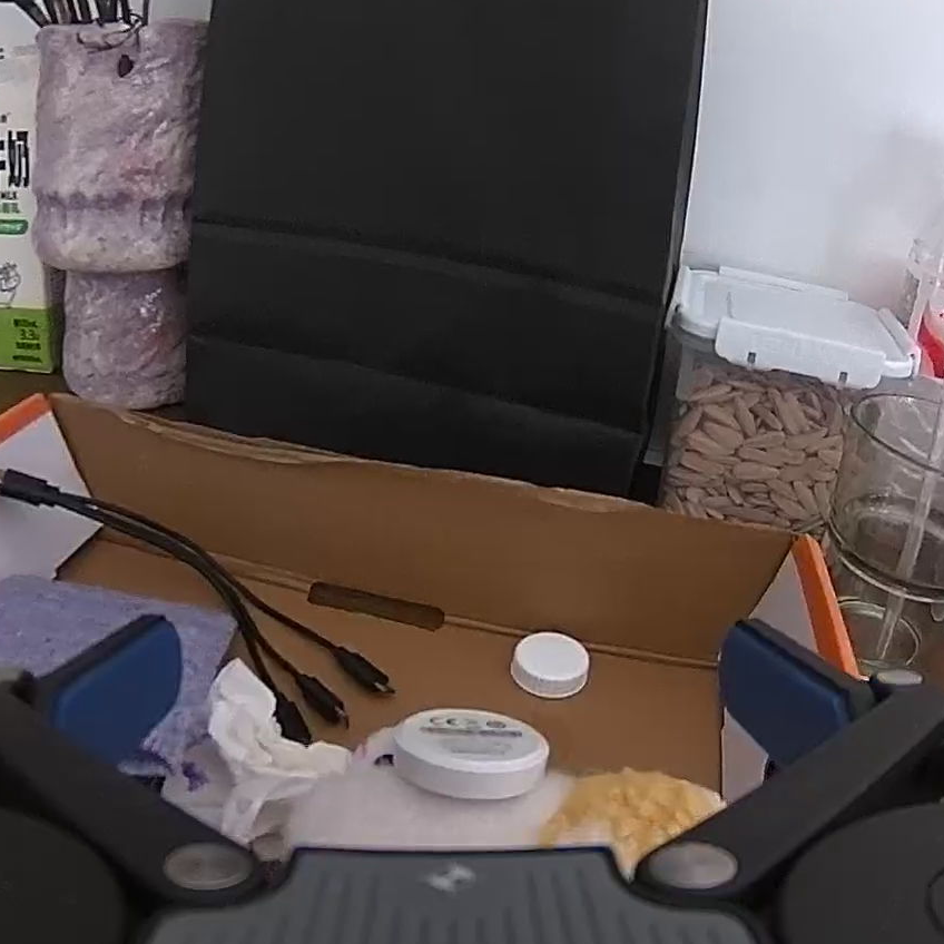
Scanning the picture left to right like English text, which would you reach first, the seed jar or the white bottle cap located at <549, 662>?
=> The white bottle cap.
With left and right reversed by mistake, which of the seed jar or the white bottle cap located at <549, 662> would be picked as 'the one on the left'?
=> The seed jar.
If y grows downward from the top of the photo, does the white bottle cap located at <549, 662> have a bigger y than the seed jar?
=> Yes.
